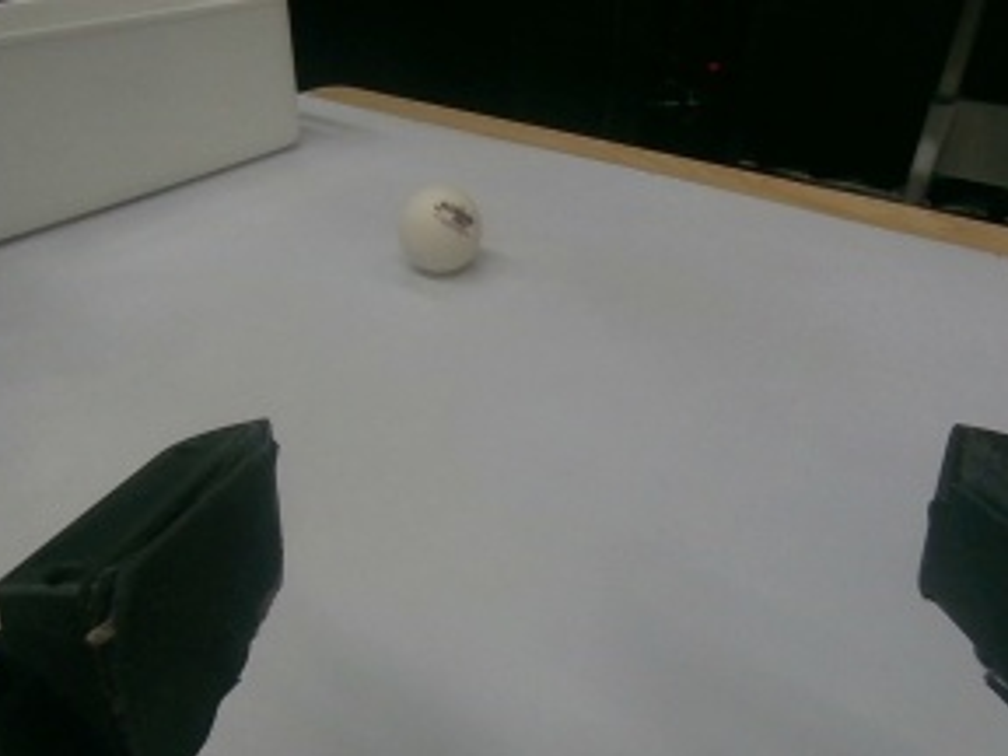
Prompt: the ball how wide
Response: 3.7 cm

